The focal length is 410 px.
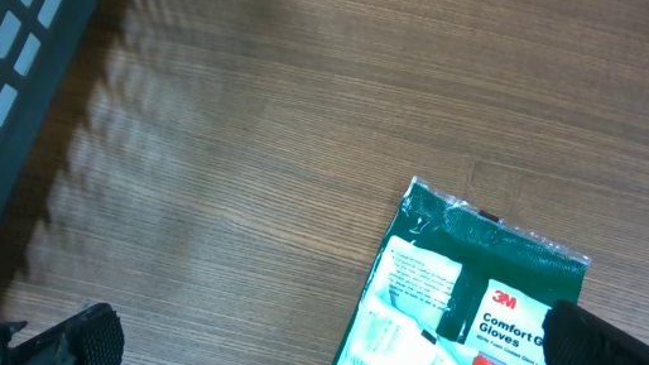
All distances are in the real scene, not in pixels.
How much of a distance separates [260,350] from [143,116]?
7.46 inches

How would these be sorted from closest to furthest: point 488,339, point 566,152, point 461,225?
point 488,339
point 461,225
point 566,152

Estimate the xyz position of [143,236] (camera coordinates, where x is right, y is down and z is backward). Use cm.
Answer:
(-12.6, 3.8, -28.9)

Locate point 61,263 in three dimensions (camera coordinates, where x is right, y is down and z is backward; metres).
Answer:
(-0.180, 0.055, -0.284)

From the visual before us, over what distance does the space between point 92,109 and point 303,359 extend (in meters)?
0.239

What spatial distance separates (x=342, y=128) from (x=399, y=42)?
0.288ft

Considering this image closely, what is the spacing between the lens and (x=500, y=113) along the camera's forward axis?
1.031 feet

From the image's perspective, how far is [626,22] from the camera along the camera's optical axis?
335mm

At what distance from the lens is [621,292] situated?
282mm

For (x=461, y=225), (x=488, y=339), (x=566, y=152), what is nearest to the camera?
(x=488, y=339)

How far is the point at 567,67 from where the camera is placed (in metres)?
0.324

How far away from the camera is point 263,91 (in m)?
0.316

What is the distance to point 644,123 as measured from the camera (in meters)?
0.313

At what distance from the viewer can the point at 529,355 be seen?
0.257 metres

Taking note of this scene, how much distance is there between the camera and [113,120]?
1.015ft

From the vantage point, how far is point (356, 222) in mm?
293

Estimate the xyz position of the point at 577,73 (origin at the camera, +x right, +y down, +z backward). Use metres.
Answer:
(0.205, -0.088, -0.323)

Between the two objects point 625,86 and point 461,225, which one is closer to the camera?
point 461,225

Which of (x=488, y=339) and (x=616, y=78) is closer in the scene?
(x=488, y=339)

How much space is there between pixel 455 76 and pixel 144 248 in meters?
0.265

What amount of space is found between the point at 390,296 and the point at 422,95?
0.154 m

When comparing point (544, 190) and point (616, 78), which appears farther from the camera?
point (616, 78)

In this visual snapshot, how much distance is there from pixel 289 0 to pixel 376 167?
15.7 cm
